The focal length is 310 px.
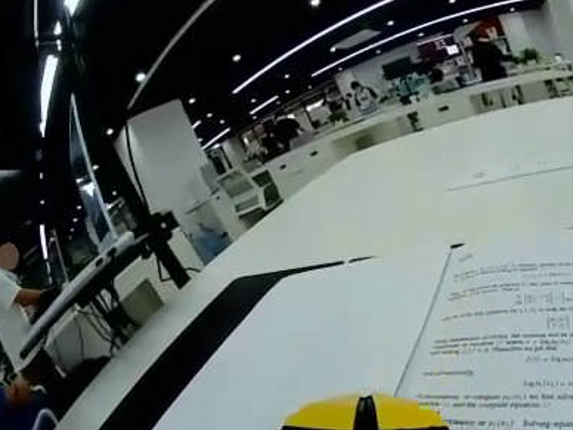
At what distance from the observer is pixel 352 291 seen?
225 mm

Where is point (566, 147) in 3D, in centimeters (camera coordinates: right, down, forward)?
(34.6, -10.8, 27.6)

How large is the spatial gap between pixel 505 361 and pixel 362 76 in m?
6.371

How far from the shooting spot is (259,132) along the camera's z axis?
18.398ft

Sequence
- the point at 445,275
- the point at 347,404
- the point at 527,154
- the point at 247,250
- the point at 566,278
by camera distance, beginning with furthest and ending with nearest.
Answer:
1. the point at 247,250
2. the point at 527,154
3. the point at 445,275
4. the point at 566,278
5. the point at 347,404

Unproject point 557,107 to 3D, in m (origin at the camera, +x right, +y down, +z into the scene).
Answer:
(0.595, -0.289, 0.491)

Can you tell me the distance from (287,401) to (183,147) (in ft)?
16.348

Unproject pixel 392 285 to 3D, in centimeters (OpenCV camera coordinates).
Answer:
(7.2, 4.8, 20.0)

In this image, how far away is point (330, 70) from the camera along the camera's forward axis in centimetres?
572.5

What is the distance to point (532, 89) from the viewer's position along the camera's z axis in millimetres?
3163

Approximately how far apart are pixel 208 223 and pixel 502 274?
4.297 meters

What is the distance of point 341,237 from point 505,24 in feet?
22.538

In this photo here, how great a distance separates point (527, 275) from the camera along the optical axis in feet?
0.427

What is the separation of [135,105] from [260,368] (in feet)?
16.510

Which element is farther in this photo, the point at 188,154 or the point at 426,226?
the point at 188,154

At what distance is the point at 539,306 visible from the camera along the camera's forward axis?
0.352 ft

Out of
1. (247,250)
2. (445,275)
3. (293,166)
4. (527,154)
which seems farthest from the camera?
(293,166)

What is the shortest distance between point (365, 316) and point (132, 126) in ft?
16.275

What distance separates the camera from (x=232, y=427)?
152 mm

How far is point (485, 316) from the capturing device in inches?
4.91

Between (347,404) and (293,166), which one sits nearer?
(347,404)

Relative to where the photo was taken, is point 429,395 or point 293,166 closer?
point 429,395

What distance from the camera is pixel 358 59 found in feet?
18.511
